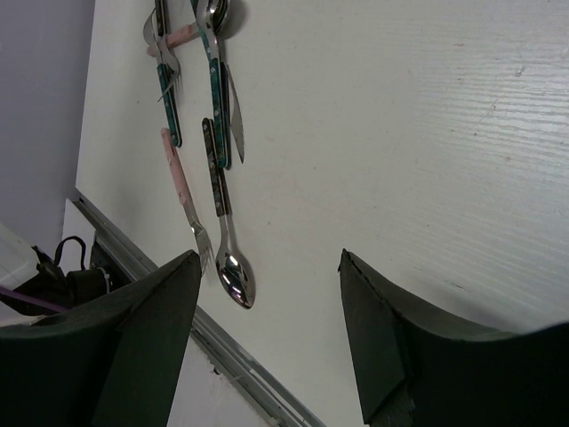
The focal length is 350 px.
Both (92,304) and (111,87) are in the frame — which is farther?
(111,87)

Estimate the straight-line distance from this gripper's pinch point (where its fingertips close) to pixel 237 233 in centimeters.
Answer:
21.7

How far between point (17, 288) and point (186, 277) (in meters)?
0.46

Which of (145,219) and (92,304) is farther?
(145,219)

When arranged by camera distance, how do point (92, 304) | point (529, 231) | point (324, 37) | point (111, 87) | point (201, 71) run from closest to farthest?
point (92, 304), point (529, 231), point (324, 37), point (201, 71), point (111, 87)

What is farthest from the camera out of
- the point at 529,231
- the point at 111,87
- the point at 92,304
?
the point at 111,87

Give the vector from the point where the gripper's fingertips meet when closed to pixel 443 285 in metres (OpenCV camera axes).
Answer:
(0.108, 0.026, 0.072)

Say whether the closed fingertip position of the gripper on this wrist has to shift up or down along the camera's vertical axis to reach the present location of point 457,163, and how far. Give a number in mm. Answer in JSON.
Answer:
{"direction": "up", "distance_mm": 51}

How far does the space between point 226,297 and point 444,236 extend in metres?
0.24

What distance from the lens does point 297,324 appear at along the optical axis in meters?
0.31

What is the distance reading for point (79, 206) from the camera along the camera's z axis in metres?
0.71

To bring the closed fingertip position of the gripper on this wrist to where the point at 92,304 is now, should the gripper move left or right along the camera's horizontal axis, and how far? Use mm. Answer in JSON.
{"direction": "left", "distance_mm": 43}

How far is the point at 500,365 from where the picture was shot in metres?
0.04

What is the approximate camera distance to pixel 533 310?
18.9 centimetres

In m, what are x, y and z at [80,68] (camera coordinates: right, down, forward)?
(-0.414, -0.306, 0.698)

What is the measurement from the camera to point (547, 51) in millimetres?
185

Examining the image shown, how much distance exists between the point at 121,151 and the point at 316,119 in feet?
1.32

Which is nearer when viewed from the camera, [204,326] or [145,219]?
[204,326]

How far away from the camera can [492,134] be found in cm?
20.3

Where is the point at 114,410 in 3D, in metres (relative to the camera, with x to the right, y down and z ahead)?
(-0.038, 0.043, 0.077)

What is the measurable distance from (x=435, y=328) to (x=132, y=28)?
62.4 centimetres

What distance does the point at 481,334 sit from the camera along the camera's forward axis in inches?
2.54

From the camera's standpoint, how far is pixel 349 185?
27.0 cm

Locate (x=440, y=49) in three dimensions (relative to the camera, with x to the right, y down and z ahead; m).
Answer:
(0.101, -0.109, 0.223)

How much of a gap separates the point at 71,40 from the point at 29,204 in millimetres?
343

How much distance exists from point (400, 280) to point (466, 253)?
4.8cm

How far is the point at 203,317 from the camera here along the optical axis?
1.337 ft
